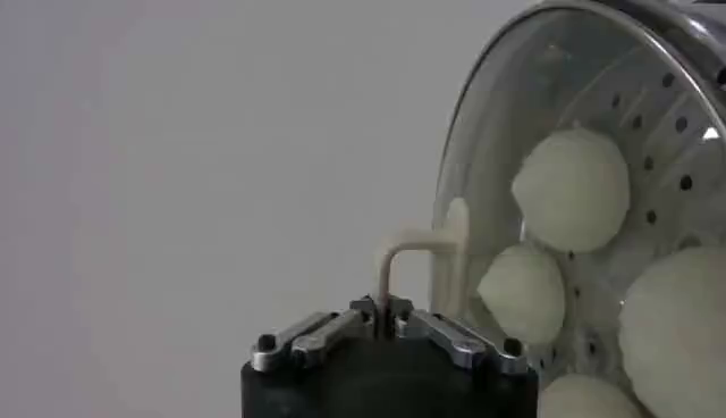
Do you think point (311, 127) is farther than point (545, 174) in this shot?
Yes

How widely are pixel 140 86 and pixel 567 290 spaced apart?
0.53 m

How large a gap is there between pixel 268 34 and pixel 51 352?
0.53 m

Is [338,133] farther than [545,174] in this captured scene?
Yes

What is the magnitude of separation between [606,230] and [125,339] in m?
0.59

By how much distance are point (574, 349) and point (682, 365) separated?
0.14 m

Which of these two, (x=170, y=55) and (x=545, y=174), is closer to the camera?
(x=545, y=174)

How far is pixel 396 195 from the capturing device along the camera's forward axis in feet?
1.67

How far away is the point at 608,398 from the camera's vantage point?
19.9 cm

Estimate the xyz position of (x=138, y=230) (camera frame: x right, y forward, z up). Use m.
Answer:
(-0.302, 0.507, -0.028)

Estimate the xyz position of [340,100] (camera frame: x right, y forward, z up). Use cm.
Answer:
(-2.6, 49.2, 14.3)

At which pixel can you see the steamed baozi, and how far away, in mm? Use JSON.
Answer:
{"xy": [572, 189], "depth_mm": 205}

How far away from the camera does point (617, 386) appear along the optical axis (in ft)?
0.69

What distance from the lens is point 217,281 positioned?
518 millimetres

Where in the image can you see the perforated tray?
(665, 148)

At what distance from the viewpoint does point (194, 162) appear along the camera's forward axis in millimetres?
498

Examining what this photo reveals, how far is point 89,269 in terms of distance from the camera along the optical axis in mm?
512

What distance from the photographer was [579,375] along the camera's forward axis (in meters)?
0.23

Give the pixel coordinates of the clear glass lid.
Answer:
(482, 193)

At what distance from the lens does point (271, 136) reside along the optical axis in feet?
1.63
